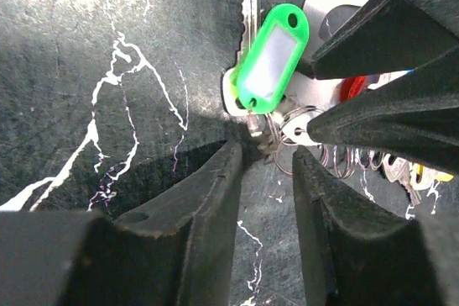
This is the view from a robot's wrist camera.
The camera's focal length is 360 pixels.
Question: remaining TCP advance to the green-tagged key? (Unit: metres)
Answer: 0.025

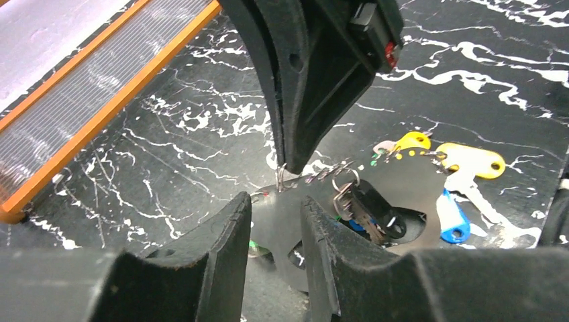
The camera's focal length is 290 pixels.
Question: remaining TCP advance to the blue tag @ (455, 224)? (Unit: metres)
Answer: 0.014

